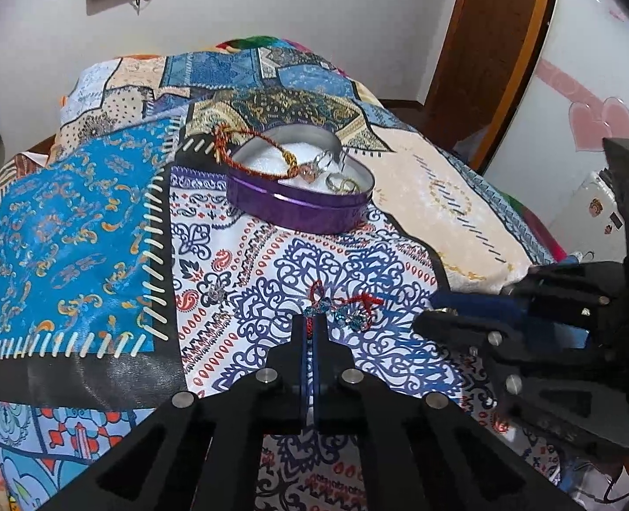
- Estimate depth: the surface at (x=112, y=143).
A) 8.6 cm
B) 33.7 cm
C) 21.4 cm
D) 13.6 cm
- C
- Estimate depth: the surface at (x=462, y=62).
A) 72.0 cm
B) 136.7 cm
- B
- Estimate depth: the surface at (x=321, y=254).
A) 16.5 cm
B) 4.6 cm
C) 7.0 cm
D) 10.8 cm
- A
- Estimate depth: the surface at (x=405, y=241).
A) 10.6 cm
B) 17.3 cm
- B
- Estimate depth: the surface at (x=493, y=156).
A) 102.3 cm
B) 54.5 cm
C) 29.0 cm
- A
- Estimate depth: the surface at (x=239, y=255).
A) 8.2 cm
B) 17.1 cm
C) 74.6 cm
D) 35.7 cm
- B
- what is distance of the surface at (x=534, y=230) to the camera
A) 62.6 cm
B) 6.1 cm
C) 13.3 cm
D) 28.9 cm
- D
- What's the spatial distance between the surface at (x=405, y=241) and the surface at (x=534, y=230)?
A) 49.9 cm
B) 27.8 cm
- B
